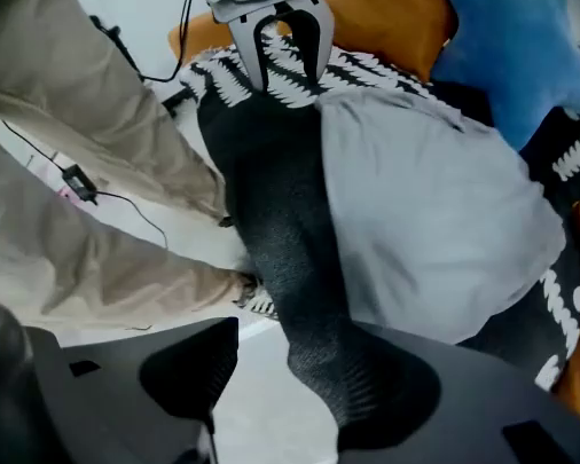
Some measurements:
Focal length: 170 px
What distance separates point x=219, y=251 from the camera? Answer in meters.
0.638
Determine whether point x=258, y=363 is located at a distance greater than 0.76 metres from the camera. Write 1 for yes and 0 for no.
0
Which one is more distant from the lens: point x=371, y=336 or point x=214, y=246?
point x=214, y=246
